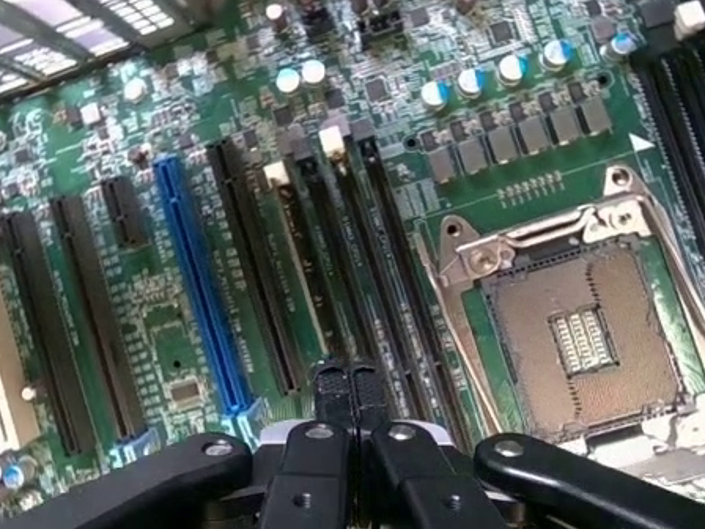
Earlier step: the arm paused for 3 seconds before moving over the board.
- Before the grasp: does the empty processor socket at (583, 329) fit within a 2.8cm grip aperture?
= no
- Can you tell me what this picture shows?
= A black gripper is held over a green computer circuit board with expansion slots, memory slots and a processor socket in a metal frame.
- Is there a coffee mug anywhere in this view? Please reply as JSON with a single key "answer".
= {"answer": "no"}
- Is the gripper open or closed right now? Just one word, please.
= Closed
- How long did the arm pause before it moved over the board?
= It paused for 3 seconds.
